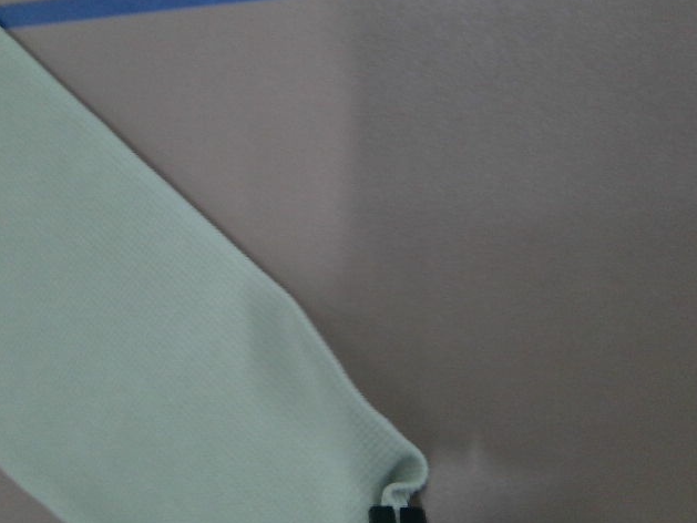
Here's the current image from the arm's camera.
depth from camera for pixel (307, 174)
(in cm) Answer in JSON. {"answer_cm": 18.8}
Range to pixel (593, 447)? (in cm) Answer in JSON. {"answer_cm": 16.7}
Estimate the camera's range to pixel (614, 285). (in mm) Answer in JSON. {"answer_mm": 165}
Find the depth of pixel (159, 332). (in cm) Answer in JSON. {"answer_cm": 20.1}
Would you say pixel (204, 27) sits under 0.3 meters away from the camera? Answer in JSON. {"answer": true}
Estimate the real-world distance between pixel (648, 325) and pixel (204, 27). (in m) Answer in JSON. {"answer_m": 0.190}
